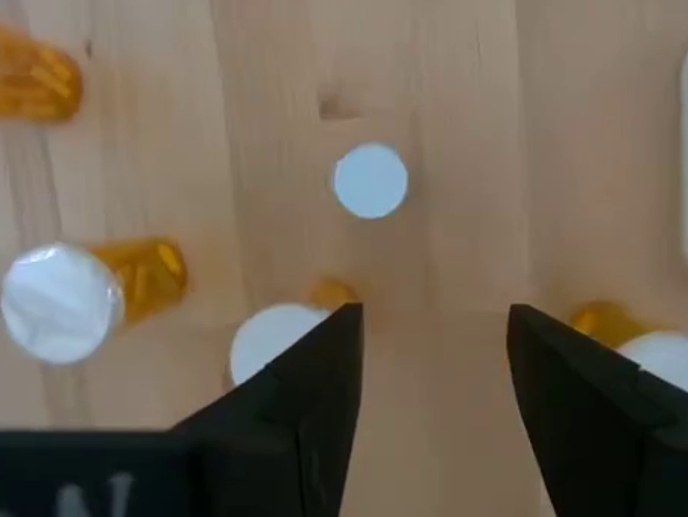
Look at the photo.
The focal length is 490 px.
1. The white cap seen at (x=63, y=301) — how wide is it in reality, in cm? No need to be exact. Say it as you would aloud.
four centimetres
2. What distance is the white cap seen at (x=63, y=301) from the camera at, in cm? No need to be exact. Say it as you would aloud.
eighteen centimetres
